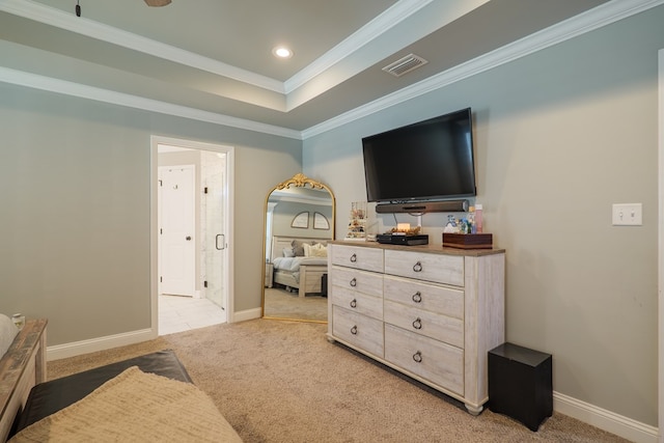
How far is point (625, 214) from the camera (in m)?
1.749
